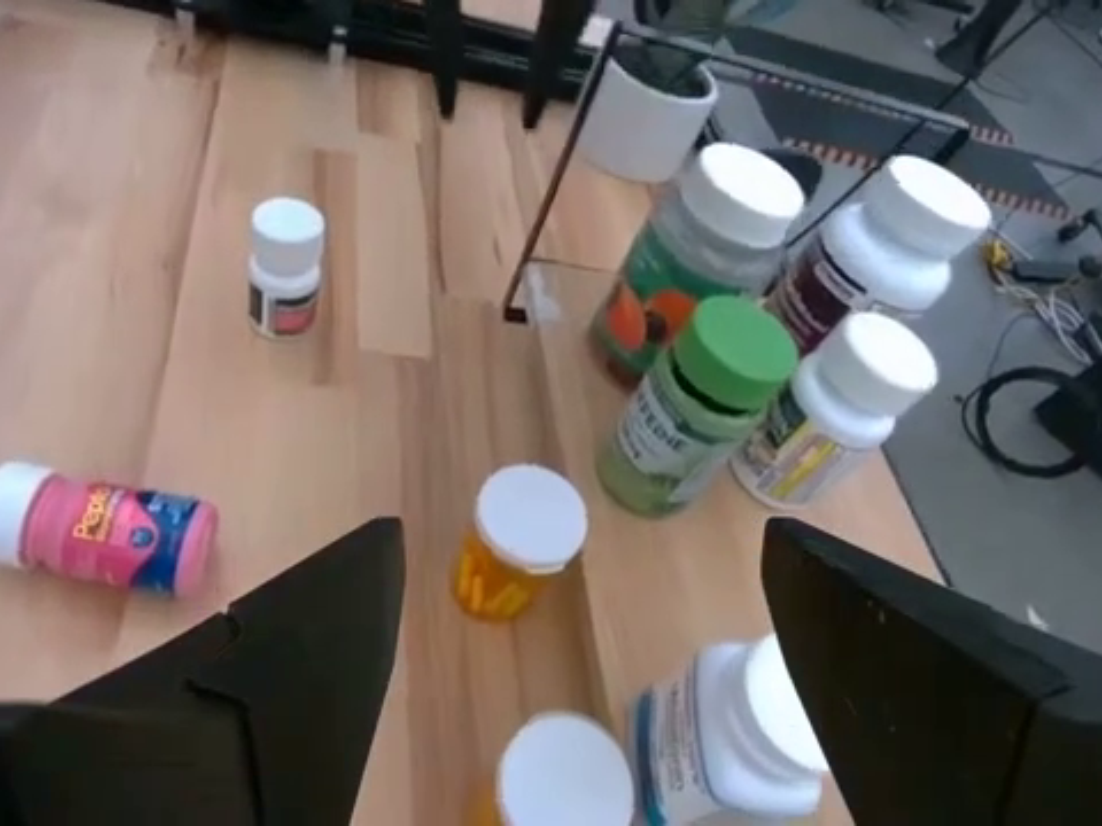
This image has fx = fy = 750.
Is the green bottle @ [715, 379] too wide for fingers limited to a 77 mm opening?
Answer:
No
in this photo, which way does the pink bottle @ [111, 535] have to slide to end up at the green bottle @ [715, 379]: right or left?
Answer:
Right
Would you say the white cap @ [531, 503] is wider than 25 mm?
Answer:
Yes
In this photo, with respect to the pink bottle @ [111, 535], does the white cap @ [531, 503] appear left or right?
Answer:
Right
